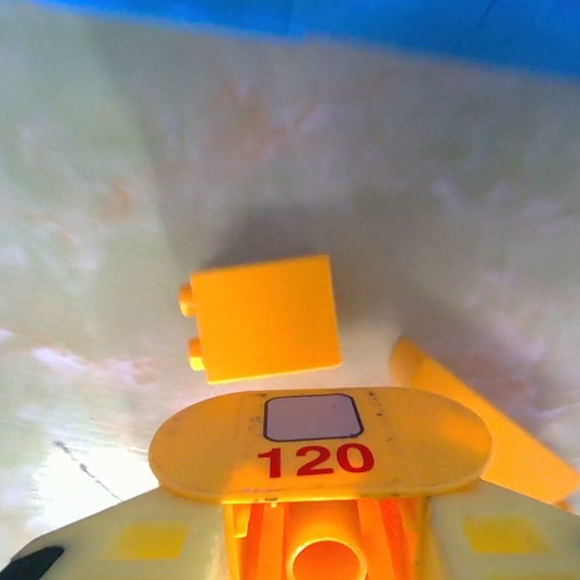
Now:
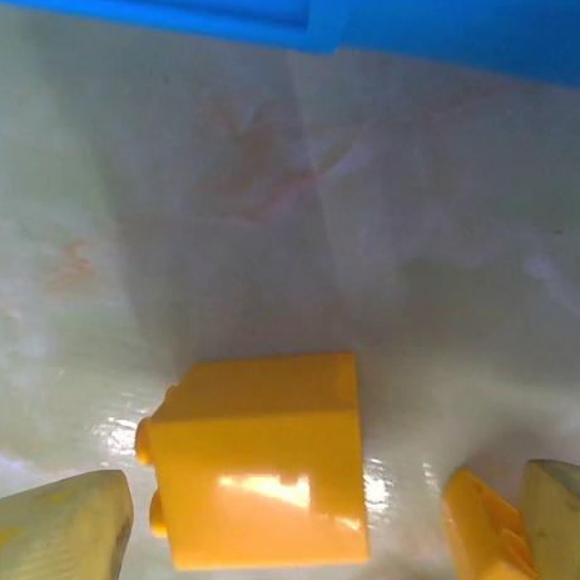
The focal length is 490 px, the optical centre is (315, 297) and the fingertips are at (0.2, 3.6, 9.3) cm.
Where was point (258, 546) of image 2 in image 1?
[266, 362]
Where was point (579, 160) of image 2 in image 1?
[462, 113]
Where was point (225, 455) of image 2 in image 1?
[243, 295]
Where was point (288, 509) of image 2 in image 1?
[286, 333]
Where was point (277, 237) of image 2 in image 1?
[266, 174]
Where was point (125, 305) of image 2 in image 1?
[158, 226]
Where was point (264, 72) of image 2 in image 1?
[255, 60]
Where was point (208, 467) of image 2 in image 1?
[232, 306]
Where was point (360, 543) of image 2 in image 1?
[334, 352]
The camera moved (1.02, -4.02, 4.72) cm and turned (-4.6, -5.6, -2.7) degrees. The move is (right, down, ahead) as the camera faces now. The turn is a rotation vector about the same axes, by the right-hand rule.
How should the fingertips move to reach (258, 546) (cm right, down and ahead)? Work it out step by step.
Match in image 1: (266, 362)
Lens distortion: small
Corrected for the turn = (266, 362) rotated by (4.6, 5.6, 2.7) degrees = (312, 321)
Shift in y = 321 - 546 = -225 px
Pixels from centre = 321 - 297 = 24 px
Depth = (focal length * move down - pixels from centre * move ahead) / shift = (490 * (-4.02) - 24 * 4.72) / (-225) = (-1969.8 - 113.28) / (-225) = -2083.08 / (-225) = 9.3 cm
Right of the camera = (x - centre x) * depth / focal length = (258 - 315) * 9.3 / 490 = -1.1 cm
Down from the camera = (y - centre y) * depth / focal length = (546 - 297) * 9.3 / 490 = 4.7 cm
Offset = (right, down, depth) - fingertips = (-1.1, 4.7, 9.3) - (0.2, 3.6, 9.3) = (-1.3, 1.1, 0.0) cm
Between the fingers? yes
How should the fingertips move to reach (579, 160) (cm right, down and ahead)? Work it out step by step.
Match in image 1: (462, 113)
Lens distortion: small
Corrected for the turn = (462, 113) rotated by (4.6, 5.6, 2.7) degrees = (532, 68)
Shift in y = 68 - 160 = -92 px
Pixels from centre = 68 - 297 = -229 px
Depth = (focal length * move down - pixels from centre * move ahead) / shift = (490 * (-4.02) - (-229) * 4.72) / (-92) = (-1969.8 - (-1080.88)) / (-92) = -888.92 / (-92) = 9.7 cm
Right of the camera = (x - centre x) * depth / focal length = (579 - 315) * 9.7 / 490 = 5.2 cm
Down from the camera = (y - centre y) * depth / focal length = (160 - 297) * 9.7 / 490 = -2.7 cm
Offset = (right, down, depth) - fingertips = (5.2, -2.7, 9.7) - (0.2, 3.6, 9.3) = (5.0, -6.3, 0.4) cm
Between the fingers? no
